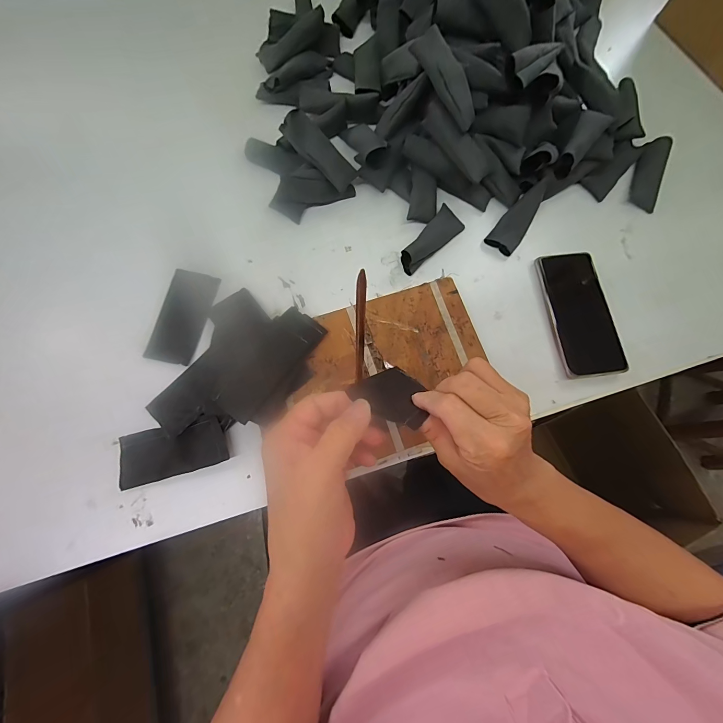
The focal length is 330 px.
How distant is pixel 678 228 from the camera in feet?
1.60

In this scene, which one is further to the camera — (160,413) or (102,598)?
(102,598)

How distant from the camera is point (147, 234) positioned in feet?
1.67

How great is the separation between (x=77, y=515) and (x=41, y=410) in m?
0.13

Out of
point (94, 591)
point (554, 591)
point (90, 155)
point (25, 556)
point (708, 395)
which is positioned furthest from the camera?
point (708, 395)

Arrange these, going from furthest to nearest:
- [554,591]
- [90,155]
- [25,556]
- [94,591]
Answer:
[94,591] > [90,155] > [25,556] > [554,591]

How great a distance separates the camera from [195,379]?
372 mm

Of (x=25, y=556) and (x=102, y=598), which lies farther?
(x=102, y=598)

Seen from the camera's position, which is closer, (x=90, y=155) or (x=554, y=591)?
(x=554, y=591)

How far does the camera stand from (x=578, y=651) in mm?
202

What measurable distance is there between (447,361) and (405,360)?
0.05 m

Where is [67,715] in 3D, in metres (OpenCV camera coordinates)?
(-0.557, 0.672, 0.618)

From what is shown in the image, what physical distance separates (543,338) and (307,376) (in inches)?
11.73

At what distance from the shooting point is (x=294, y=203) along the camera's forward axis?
420 mm

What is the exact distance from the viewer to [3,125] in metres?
0.41

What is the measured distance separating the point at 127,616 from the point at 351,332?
0.97 meters

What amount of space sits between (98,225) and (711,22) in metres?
0.98

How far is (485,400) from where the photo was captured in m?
0.21

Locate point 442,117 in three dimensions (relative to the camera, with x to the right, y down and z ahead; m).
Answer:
(0.095, -0.288, 0.384)

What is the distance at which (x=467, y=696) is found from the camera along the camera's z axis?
195 mm

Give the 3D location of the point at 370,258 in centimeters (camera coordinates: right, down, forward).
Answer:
(1.2, -13.5, 42.7)

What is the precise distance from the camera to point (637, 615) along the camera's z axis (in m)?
0.21

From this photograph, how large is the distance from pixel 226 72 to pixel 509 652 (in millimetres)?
777
